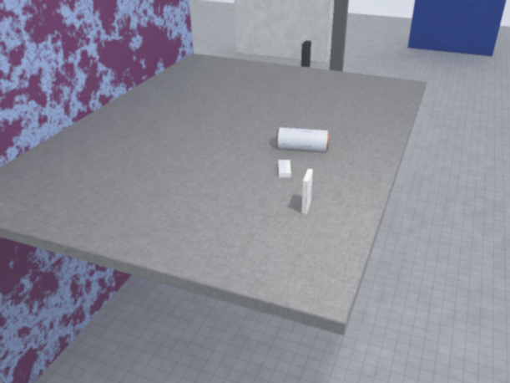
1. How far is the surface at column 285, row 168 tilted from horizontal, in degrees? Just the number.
1
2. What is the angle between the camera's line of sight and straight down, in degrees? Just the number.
58
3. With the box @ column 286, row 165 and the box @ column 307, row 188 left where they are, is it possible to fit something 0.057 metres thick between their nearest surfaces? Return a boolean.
true
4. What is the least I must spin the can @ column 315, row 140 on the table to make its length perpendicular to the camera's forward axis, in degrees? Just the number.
10
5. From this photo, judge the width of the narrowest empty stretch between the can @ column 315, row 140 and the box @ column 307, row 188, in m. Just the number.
0.221
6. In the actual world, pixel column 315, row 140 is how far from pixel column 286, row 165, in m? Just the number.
0.118
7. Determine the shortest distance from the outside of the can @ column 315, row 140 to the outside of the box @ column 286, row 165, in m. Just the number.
0.065
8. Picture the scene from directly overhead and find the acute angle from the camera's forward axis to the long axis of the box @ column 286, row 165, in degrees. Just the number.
2
